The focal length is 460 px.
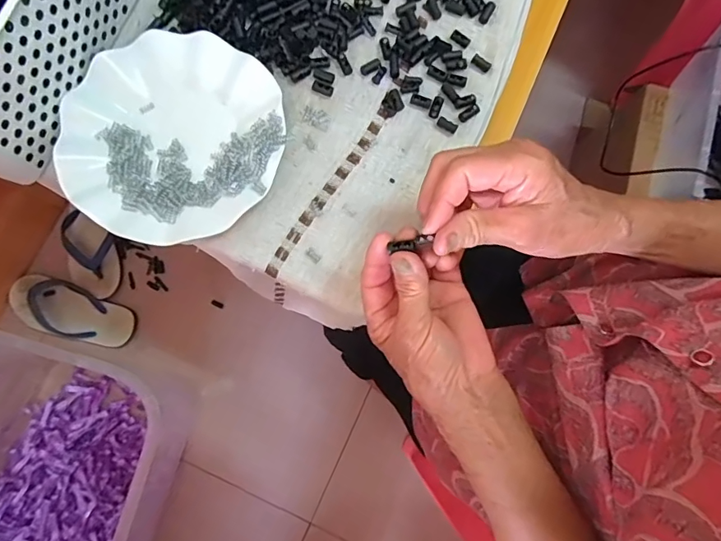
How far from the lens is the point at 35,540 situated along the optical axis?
74.4 centimetres

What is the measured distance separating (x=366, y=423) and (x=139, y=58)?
694mm

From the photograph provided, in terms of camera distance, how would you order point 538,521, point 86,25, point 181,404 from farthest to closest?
point 181,404 → point 86,25 → point 538,521

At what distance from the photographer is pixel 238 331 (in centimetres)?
88.6

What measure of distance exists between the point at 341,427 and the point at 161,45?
2.271 ft

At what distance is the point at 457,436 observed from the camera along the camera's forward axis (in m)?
0.321

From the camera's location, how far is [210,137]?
1.322ft

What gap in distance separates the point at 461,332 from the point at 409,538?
0.645 meters

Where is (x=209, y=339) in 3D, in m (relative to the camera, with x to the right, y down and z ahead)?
(-0.287, 0.132, 0.877)

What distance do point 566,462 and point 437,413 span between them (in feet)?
0.383

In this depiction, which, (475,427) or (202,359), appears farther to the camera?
(202,359)

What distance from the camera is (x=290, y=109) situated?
41.6 centimetres

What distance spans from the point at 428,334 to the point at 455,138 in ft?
0.630

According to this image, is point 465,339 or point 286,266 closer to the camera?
point 465,339

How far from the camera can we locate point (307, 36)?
410mm

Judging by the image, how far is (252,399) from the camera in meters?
0.872

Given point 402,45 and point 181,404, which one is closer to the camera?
point 402,45

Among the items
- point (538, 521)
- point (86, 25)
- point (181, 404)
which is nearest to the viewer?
point (538, 521)

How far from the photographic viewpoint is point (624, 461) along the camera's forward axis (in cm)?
28.9

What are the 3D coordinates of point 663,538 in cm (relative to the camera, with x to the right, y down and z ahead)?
(14.6, 13.0, 22.3)

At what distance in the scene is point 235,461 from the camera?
832mm

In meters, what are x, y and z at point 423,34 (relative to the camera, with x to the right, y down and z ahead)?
(0.059, -0.219, 0.428)

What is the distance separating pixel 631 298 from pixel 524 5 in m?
0.289
